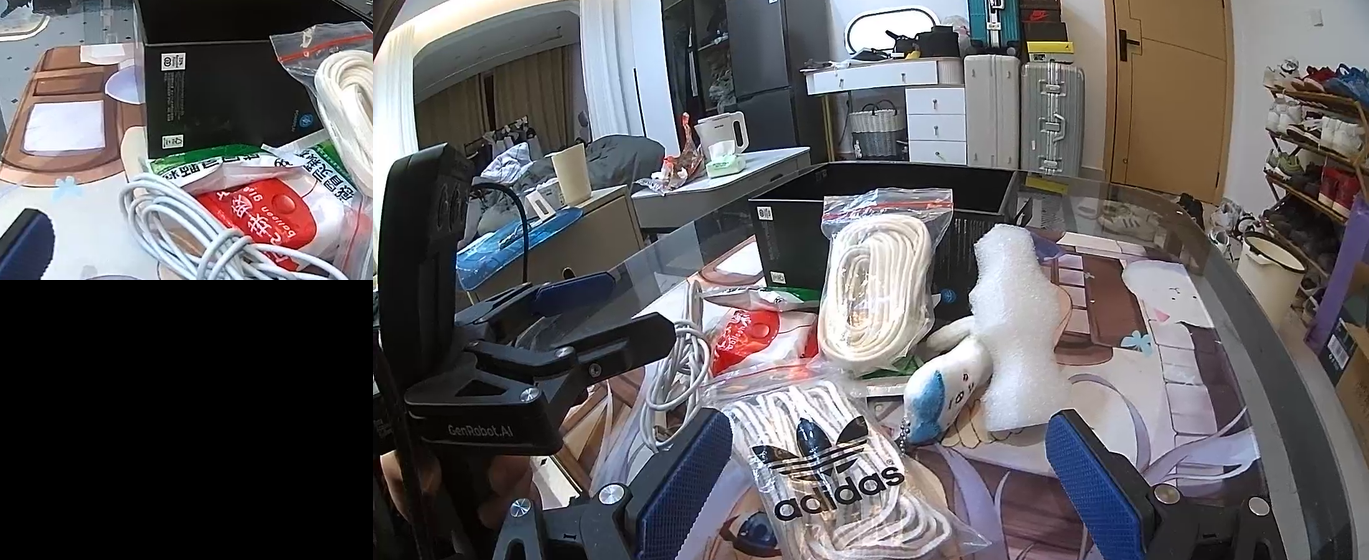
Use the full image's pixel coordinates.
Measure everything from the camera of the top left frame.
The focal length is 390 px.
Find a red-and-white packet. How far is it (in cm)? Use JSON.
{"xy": [272, 222], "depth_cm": 16.3}
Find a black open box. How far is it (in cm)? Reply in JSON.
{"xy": [227, 83], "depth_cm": 21.9}
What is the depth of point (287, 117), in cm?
24.2
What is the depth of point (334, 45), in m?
0.219
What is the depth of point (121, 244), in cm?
17.4
